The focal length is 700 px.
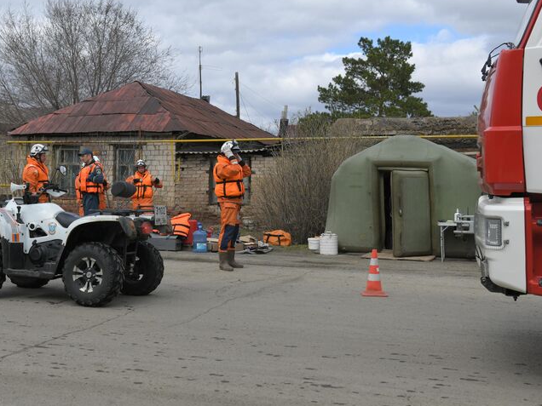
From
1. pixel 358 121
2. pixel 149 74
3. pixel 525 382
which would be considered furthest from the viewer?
pixel 149 74

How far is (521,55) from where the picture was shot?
482cm

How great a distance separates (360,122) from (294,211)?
14.4 ft

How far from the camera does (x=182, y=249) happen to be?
14935 mm

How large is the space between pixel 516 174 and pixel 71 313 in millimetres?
4976

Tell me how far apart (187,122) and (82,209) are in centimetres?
1046

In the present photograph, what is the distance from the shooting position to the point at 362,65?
45549mm

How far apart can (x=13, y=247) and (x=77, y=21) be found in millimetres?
25374

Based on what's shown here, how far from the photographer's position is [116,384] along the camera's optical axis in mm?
5051

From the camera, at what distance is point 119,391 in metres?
4.90

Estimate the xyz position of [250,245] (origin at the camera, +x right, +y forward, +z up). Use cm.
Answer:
(-44, 1451, -89)

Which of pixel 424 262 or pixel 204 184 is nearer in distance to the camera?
pixel 424 262

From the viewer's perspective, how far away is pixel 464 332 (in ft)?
22.5

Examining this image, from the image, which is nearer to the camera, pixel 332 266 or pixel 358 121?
pixel 332 266

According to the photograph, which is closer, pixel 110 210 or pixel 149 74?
pixel 110 210

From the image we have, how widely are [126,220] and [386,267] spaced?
580 cm

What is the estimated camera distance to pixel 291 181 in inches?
623

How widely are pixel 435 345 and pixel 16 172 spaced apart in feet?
48.0

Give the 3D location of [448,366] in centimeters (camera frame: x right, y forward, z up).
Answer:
(143, 562, -131)

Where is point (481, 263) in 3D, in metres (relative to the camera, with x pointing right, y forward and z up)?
(1.66, 5.54, -0.48)

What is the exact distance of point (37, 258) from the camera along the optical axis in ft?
27.5

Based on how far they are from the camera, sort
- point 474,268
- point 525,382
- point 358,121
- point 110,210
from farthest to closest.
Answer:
point 358,121
point 474,268
point 110,210
point 525,382

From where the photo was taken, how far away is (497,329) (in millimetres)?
7023
